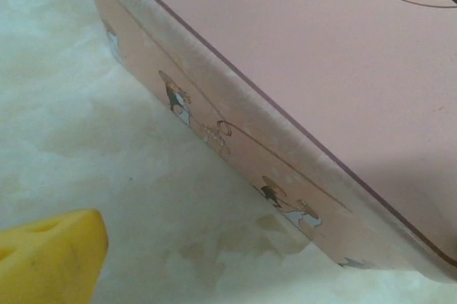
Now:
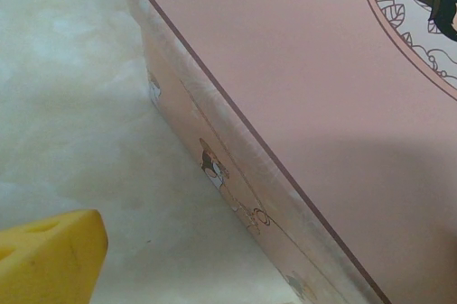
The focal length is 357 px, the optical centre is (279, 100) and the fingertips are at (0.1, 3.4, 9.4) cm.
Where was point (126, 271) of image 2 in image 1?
[114, 205]
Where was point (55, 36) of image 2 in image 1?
[12, 13]
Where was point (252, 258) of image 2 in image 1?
[230, 183]
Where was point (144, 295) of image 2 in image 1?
[133, 224]
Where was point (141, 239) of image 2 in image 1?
[123, 178]
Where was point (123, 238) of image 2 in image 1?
[107, 180]
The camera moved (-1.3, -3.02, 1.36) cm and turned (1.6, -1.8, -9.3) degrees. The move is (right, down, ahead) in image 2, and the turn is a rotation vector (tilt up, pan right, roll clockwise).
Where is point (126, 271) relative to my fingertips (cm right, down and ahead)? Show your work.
In image 1: (114, 205)
Lens distortion: small
Without the rotation = (114, 205) rotated by (-1.6, 1.8, 9.3) degrees = (111, 187)
Shift in y = 187 - 271 = -84 px
Pixels from centre = 187 - 100 = 87 px
Depth = (focal length × move down - pixels from centre × move ahead) / shift = (357 × (-3.02) - 87 × 1.36) / (-84) = (-1078.14 - 118.32) / (-84) = -1196.46 / (-84) = 14.2 cm
Right of the camera = (x - centre x) × depth / focal length = (126 - 279) × 14.2 / 357 = -6.1 cm
Down from the camera = (y - centre y) × depth / focal length = (271 - 100) × 14.2 / 357 = 6.8 cm
From the fingertips = (right, down, depth) - fingertips = (-6.1, 6.8, 14.2) - (0.1, 3.4, 9.4) = (-6.2, 3.4, 4.8) cm
If I closed now, would that point be between the fingertips? no
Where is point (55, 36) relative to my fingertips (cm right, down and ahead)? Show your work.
In image 1: (12, 13)
Lens distortion: small
Without the rotation = (12, 13) rotated by (-1.6, 1.8, 9.3) degrees = (47, -15)
Shift in y = -15 - 36 = -51 px
Pixels from centre = -15 - 100 = -115 px
Depth = (focal length × move down - pixels from centre × move ahead) / shift = (357 × (-3.02) - (-115) × 1.36) / (-51) = (-1078.14 - (-156.4)) / (-51) = -921.74 / (-51) = 18.1 cm
Right of the camera ≈ -11.5 cm
Down from the camera ≈ -3.3 cm
From the fingertips = (right, down, depth) - fingertips = (-11.5, -3.3, 18.1) - (0.1, 3.4, 9.4) = (-11.6, -6.7, 8.7) cm
If I closed now, would that point be between the fingertips? no
